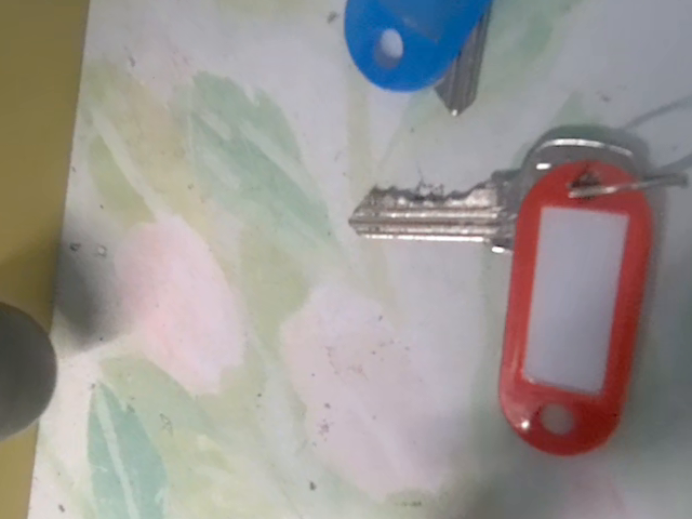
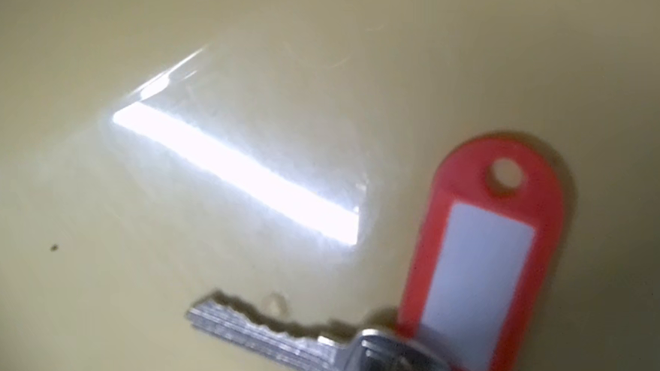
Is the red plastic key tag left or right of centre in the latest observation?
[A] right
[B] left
A

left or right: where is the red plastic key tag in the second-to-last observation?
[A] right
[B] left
A

